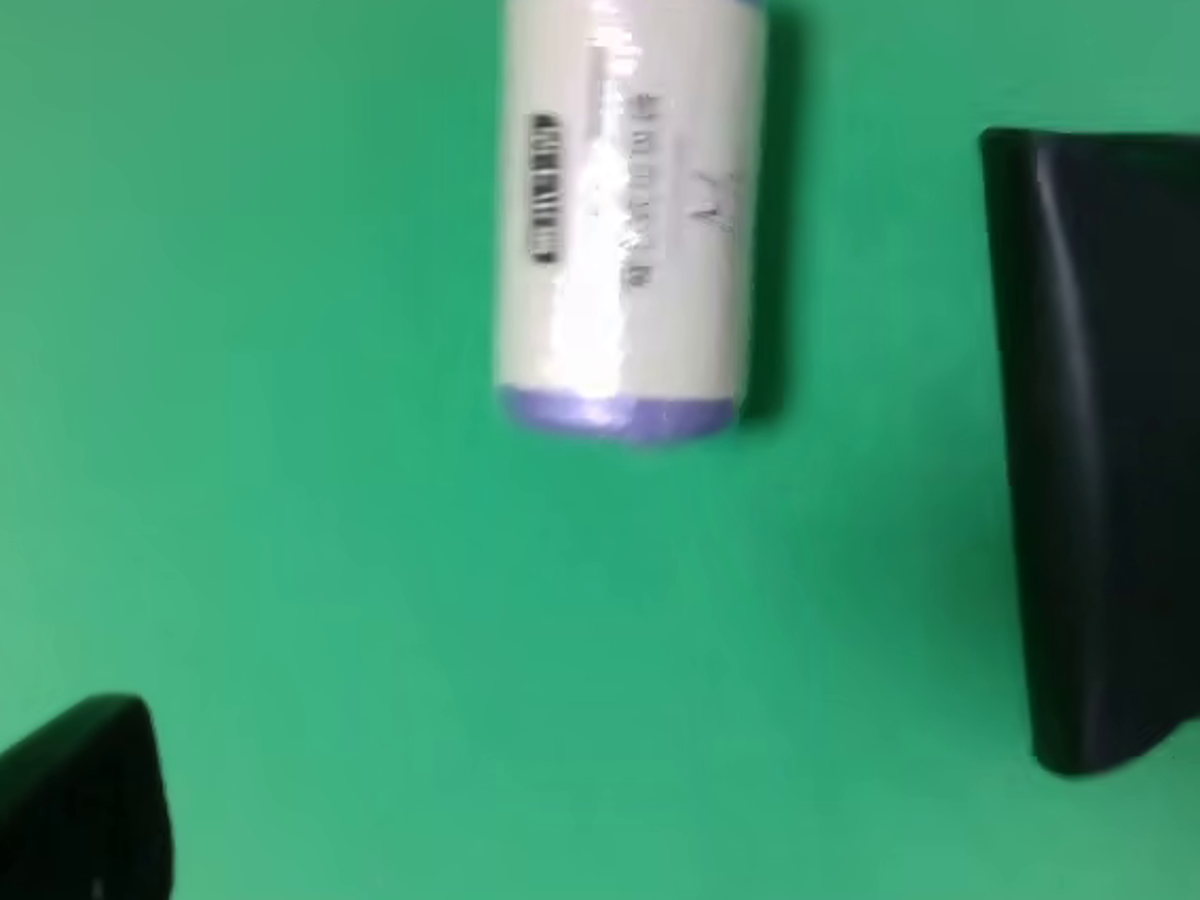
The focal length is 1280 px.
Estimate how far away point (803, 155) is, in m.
0.341
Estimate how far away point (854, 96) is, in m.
0.338
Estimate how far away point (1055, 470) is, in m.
0.316
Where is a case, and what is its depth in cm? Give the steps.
Pixel: (1127, 429)
Endpoints: (1110, 134), (1158, 743)
Span in pixels = √((1158 − 1110)² + (743 − 134)²) = 611 px
Real span ≈ 15.3 cm
Distance from the camera = focal length × real span / span in pixels = 1280 × 15.3 / 611 = 32.1 cm
